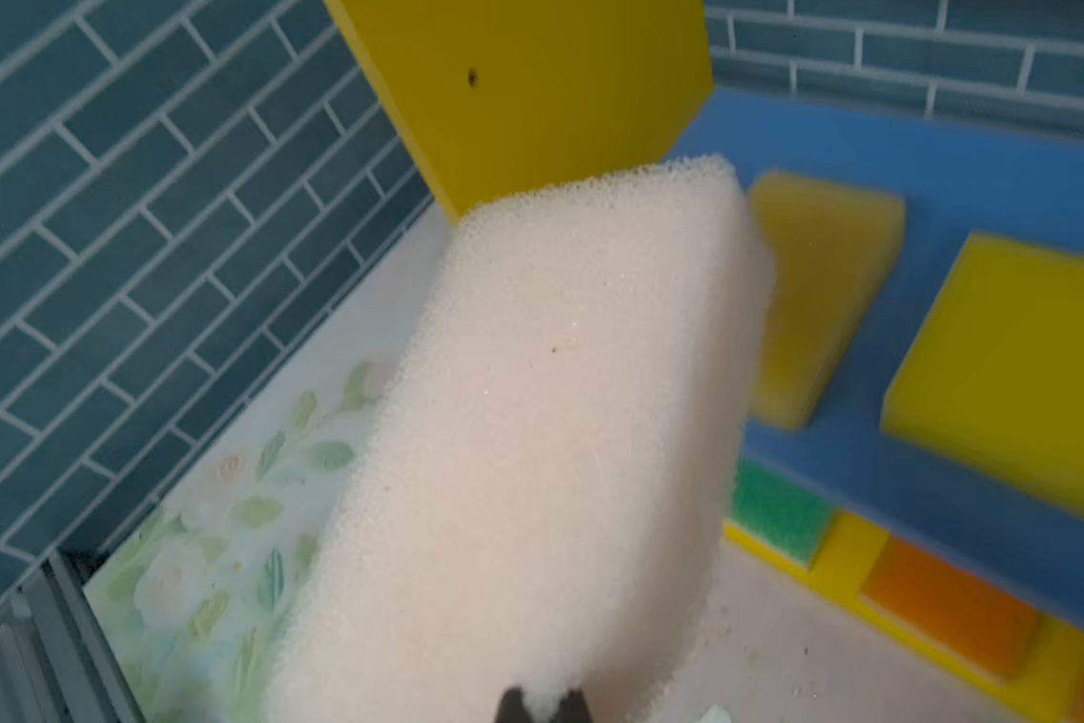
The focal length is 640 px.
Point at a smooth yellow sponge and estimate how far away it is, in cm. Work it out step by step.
Location: (1024, 387)
Edge pixels: (990, 475), (1075, 255)
Apparent size = sqrt((1075 - 990)**2 + (475 - 255)**2) = 236 px
Actual size ~ 8.8 cm
Depth = focal length * actual size / apparent size = 640 * 8.8 / 236 = 23.9 cm
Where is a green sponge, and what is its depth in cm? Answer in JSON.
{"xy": [782, 514], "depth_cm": 37.0}
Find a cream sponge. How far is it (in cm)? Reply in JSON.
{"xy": [521, 538], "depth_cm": 10.8}
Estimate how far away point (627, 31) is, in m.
0.33
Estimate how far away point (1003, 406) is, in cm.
22.8
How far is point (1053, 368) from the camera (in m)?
0.23
